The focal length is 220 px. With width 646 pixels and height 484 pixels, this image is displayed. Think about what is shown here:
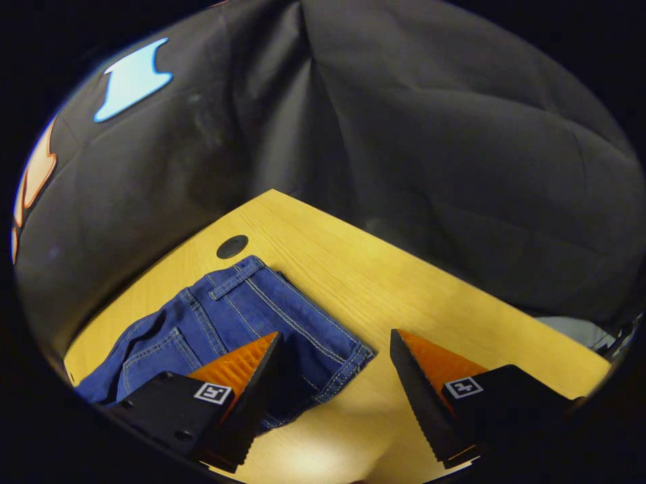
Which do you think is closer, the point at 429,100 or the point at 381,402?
the point at 381,402

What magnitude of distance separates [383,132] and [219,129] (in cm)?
35.9

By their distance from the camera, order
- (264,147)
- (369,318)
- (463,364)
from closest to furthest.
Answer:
(463,364) < (369,318) < (264,147)

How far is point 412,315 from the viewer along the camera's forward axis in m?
0.152

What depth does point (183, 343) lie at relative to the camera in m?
0.162

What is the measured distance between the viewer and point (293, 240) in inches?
10.76

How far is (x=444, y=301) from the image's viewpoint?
0.507 feet

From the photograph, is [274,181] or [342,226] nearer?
[342,226]

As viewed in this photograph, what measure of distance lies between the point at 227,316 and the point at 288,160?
0.407 metres

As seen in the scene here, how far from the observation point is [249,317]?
181 millimetres

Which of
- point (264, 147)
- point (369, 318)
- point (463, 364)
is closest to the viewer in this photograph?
point (463, 364)

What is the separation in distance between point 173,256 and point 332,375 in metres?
0.344

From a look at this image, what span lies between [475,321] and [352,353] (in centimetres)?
10.5

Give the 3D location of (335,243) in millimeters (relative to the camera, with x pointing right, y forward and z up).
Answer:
(15, 251, -1)

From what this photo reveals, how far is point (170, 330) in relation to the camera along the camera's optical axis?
17.6cm

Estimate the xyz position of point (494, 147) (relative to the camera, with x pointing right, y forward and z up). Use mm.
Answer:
(359, 302, 234)

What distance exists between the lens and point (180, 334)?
171 mm

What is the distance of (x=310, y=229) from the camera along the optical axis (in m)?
0.287

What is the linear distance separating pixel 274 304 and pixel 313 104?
0.494 m

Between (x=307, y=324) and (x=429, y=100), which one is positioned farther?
(x=429, y=100)

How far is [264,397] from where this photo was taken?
79 millimetres

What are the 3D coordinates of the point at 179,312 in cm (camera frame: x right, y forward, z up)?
(-16.6, 19.3, -8.9)

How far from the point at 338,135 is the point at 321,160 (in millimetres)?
94
